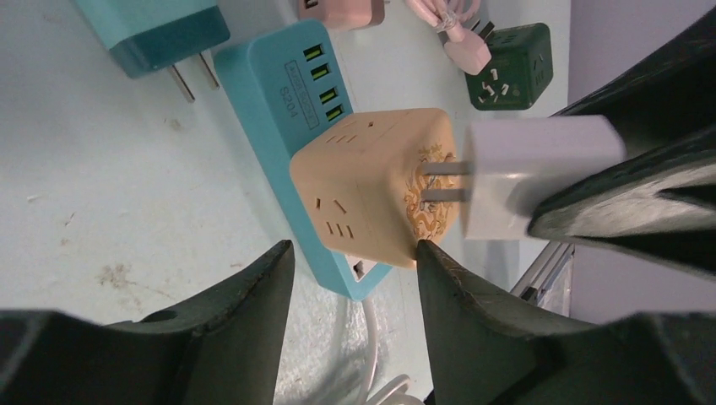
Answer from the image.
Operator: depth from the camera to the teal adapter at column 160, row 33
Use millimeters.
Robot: The distance between the lens and the teal adapter at column 160, row 33 is 131 mm.
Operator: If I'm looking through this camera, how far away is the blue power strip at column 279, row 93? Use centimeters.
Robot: The blue power strip at column 279, row 93 appears at a camera distance of 16 cm.
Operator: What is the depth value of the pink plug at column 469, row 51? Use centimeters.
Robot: The pink plug at column 469, row 51 sits 28 cm from the camera.
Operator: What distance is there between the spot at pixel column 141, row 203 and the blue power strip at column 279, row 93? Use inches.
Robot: The blue power strip at column 279, row 93 lies at a distance from the spot at pixel column 141, row 203 of about 3 in.
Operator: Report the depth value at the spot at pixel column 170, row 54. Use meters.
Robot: Measured from the camera, the spot at pixel column 170, row 54 is 0.14 m away.
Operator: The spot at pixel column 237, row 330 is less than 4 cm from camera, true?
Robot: no
